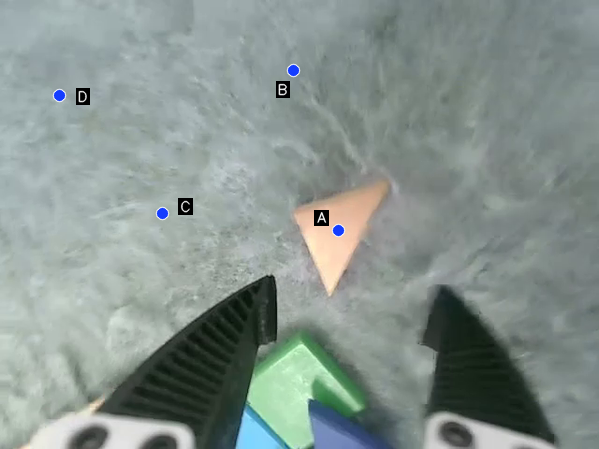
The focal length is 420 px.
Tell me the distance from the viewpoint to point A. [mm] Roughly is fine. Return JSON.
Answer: {"value_mm": 158}
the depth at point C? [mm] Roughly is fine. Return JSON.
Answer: {"value_mm": 174}
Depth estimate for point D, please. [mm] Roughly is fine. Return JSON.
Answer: {"value_mm": 176}
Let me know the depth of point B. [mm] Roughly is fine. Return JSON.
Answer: {"value_mm": 156}
